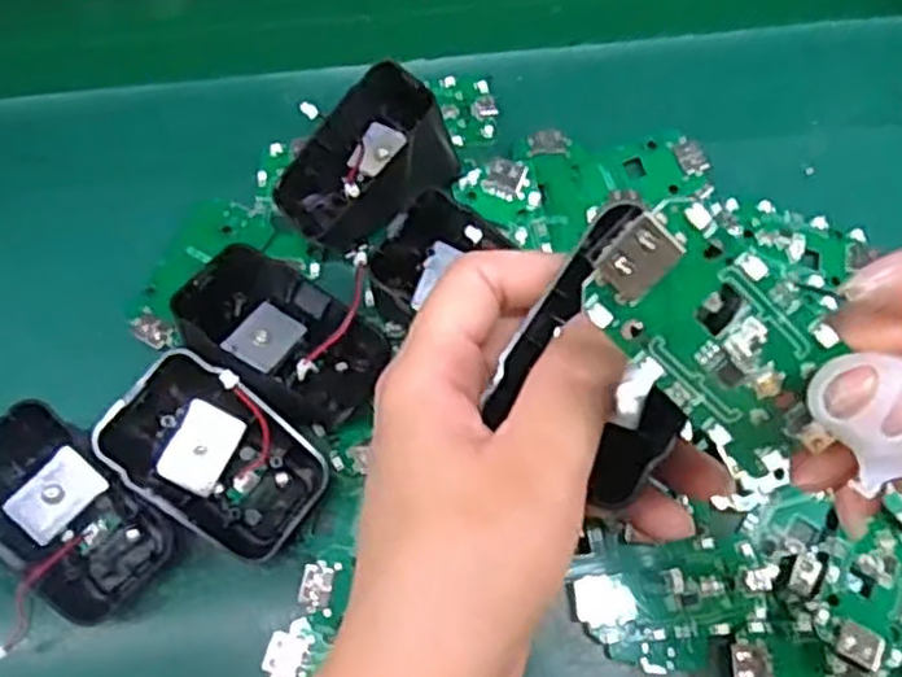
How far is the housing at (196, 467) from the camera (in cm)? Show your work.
Edges: (130, 389), (295, 532)
Actual size ≈ 7.3 cm
Size in pixels = sqrt((295 - 130)^2 + (532 - 389)^2) = 218 px
Focal length ≈ 880 px
Depth = focal length * actual size / size in pixels = 880 * 7.3 / 218 = 29.5 cm
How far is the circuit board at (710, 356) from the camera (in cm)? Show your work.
Edges: (630, 229), (807, 429)
Actual size ≈ 5.1 cm
Size in pixels = sqrt((807 - 630)^2 + (429 - 229)^2) = 267 px
Depth = focal length * actual size / size in pixels = 880 * 5.1 / 267 = 16.8 cm
